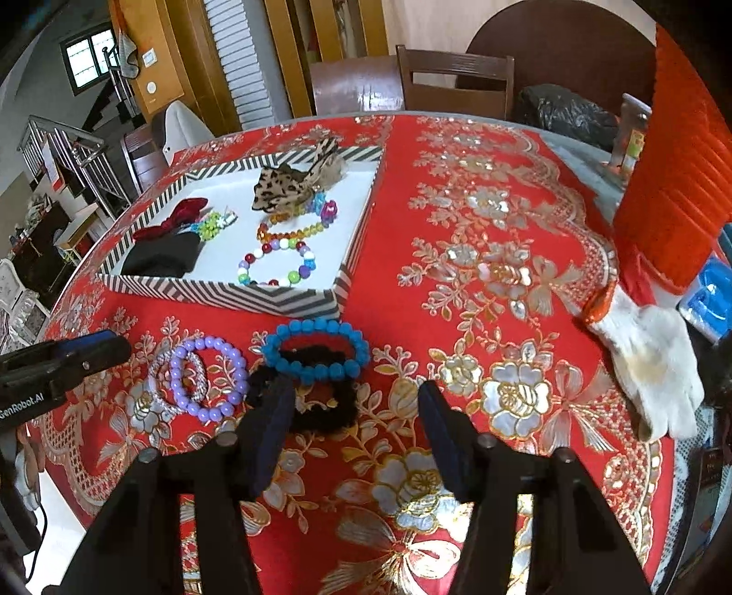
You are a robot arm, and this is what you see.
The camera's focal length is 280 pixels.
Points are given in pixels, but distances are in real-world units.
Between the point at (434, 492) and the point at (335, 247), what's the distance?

Straight line: 202 mm.

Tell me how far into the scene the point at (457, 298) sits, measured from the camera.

It's 197 mm away.

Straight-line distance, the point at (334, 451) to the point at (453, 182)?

~304 mm

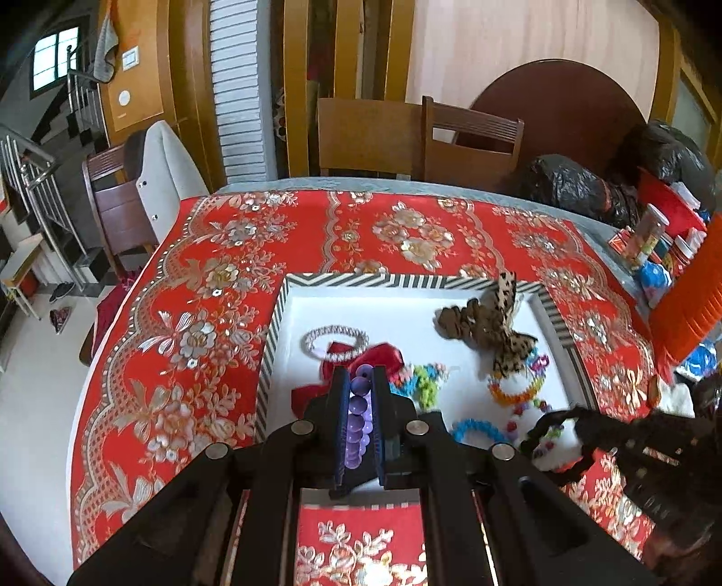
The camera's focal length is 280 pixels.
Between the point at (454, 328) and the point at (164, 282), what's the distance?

Straight line: 394 mm.

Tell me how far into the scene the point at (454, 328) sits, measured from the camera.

It's 287 mm away.

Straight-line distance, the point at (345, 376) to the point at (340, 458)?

~43 mm

